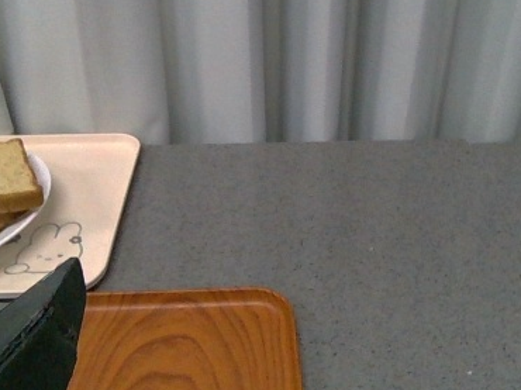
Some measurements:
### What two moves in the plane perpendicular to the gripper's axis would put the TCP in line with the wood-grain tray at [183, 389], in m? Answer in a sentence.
You'd move 0.06 meters to the left and 0.28 meters down.

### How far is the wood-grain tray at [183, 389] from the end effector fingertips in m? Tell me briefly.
Estimated at 0.34 meters.

